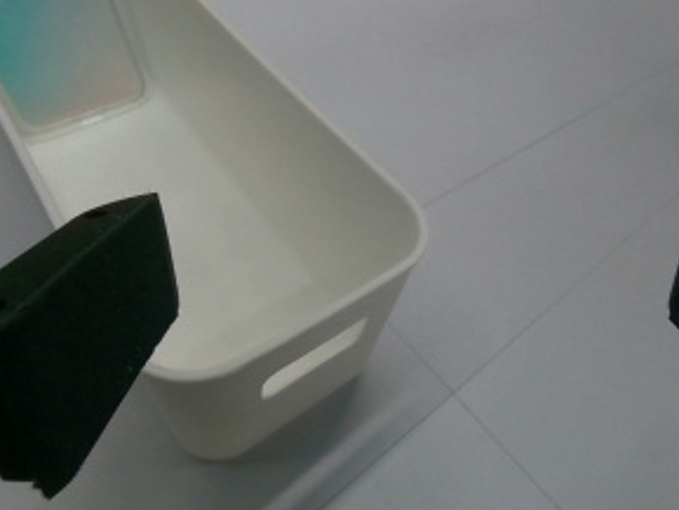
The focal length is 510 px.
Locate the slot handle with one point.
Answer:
[313,358]

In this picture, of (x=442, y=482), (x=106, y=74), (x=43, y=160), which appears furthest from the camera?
(x=106, y=74)

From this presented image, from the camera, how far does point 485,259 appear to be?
0.281m

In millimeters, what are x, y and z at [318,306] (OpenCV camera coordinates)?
(-9, 25, 248)

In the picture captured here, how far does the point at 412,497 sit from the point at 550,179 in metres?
0.224

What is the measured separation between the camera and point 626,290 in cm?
27.8

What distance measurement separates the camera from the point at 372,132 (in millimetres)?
339

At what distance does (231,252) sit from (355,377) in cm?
9.0

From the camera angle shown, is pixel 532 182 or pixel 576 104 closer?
pixel 532 182

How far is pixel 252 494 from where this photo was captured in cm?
19.8

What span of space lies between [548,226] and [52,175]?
0.280 meters

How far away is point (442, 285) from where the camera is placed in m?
0.267

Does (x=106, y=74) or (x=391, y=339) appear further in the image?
(x=106, y=74)

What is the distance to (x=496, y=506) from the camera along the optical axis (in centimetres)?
20.2

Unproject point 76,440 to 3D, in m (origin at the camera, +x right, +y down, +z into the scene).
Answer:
(-0.034, 0.024, 0.070)

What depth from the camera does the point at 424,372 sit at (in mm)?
236

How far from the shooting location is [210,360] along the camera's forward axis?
229 millimetres

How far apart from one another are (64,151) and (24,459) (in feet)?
0.889
